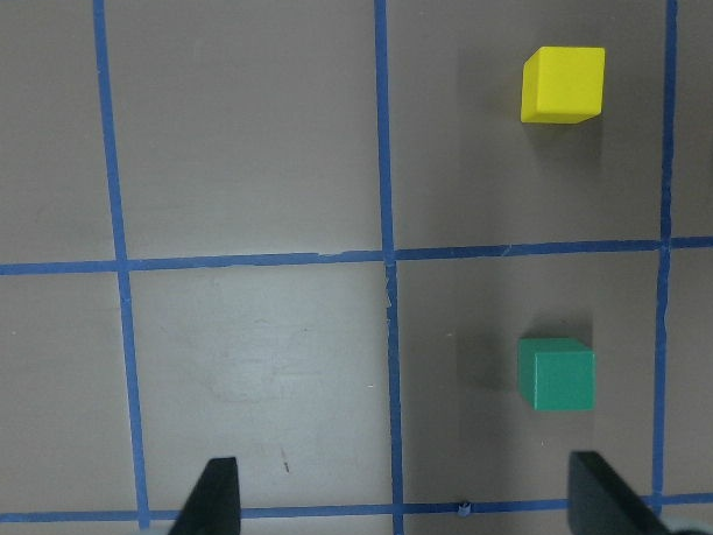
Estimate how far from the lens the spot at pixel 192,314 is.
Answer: 49.1 centimeters
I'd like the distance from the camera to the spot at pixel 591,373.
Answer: 43.9 centimeters
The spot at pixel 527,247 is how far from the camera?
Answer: 47.7 centimeters
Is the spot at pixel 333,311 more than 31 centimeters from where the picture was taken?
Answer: Yes
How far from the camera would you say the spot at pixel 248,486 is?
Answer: 50.8 centimeters
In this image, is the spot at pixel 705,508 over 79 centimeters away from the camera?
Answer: No
